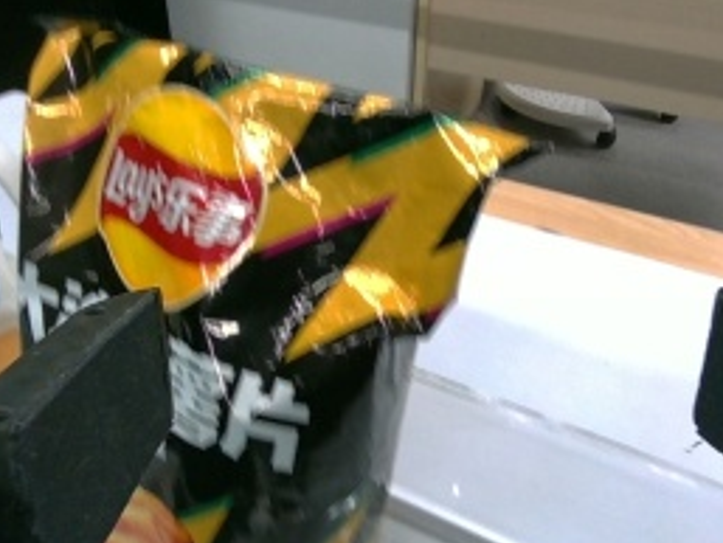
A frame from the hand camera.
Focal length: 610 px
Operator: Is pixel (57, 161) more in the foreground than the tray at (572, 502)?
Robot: Yes
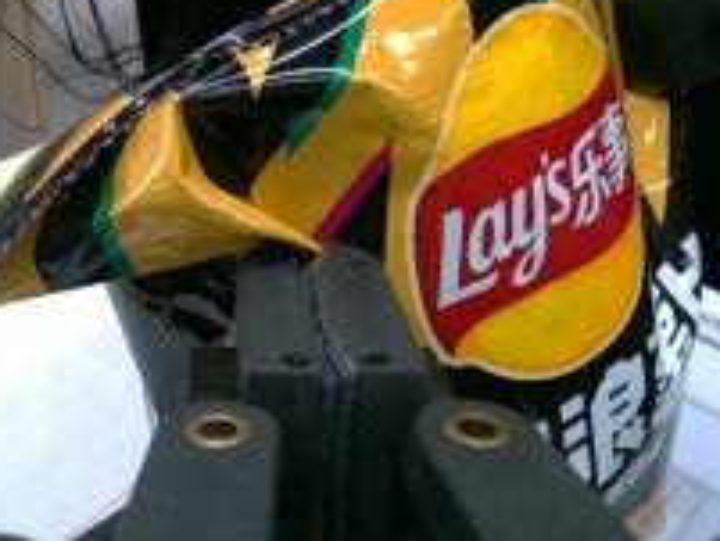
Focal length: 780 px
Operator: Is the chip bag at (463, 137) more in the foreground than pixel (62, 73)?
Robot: Yes
